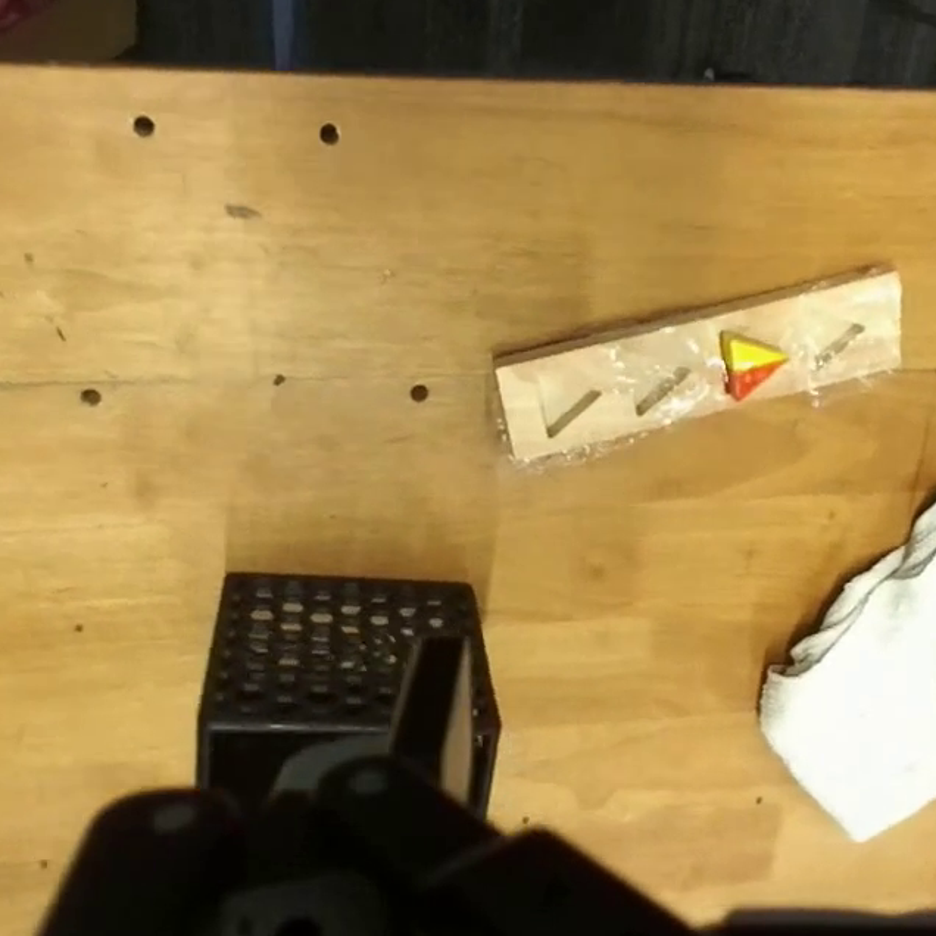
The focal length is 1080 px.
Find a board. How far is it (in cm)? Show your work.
Location: (699, 359)
Endpoints: (500, 413), (901, 318)
Span in the image = sqrt((901 - 500)^2 + (413 - 318)^2) = 412 px
Real span ≈ 21.7 cm
Depth = focal length * real span / span in the image = 1080 * 21.7 / 412 = 56.9 cm
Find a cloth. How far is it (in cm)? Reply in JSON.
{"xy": [922, 704], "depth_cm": 69.5}
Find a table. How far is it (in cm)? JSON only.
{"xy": [629, 561], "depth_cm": 62.4}
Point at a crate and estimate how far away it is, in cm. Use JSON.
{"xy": [339, 652], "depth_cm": 52.3}
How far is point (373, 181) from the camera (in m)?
0.502
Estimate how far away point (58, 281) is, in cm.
49.9
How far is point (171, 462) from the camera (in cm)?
54.7
